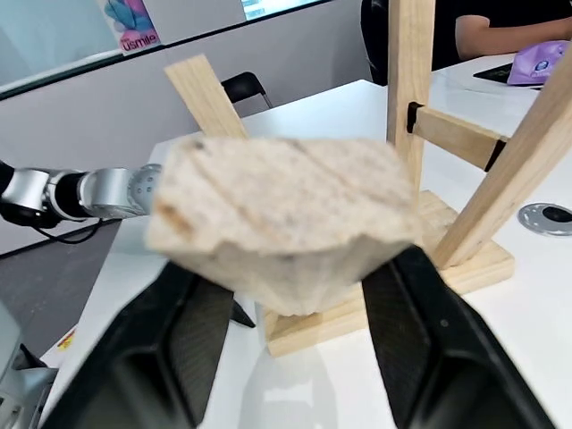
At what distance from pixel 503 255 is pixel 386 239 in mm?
269

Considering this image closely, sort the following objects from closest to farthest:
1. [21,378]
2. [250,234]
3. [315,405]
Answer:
1. [250,234]
2. [315,405]
3. [21,378]

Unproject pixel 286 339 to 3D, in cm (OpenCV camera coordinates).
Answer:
(-0.3, 9.9, 24.3)

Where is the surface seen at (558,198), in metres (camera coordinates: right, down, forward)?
(0.325, -0.036, 0.324)

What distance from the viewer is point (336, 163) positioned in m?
0.060

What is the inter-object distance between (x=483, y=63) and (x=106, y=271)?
105.0cm

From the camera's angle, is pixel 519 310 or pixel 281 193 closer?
pixel 281 193

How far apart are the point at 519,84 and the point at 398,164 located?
79.3cm

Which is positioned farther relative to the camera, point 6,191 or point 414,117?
point 6,191

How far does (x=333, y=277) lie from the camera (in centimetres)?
7.1

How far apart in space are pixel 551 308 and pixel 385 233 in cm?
27.8

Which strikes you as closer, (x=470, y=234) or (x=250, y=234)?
(x=250, y=234)

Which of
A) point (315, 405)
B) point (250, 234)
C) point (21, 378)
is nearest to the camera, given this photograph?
point (250, 234)

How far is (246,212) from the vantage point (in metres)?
0.057

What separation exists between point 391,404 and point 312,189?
0.061 meters

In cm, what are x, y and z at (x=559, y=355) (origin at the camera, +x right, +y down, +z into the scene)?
(20.8, 9.7, 20.4)

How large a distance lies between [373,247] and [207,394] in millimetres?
60

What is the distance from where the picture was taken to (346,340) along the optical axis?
0.250 metres

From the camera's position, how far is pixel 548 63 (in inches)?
21.58

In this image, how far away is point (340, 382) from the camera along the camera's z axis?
0.226 m

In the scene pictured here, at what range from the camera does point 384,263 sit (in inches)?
2.85

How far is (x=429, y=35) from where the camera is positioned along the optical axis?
227 millimetres

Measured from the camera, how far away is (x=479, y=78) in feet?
2.257
